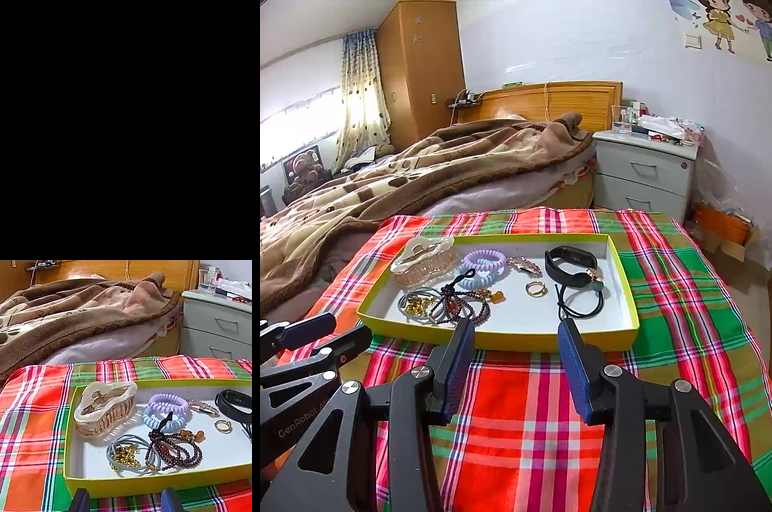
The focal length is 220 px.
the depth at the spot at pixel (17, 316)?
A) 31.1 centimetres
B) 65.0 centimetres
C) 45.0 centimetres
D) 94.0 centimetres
D) 94.0 centimetres
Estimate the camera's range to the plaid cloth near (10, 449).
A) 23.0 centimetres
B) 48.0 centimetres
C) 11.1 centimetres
A) 23.0 centimetres
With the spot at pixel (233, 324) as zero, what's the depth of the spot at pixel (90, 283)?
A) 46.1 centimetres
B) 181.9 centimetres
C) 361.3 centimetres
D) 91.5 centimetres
A) 46.1 centimetres
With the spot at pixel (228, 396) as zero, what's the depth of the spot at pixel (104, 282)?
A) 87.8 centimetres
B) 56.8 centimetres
A) 87.8 centimetres
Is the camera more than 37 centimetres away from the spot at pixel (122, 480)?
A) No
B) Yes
A) No
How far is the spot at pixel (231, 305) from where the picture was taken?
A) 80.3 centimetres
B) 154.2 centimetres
A) 80.3 centimetres
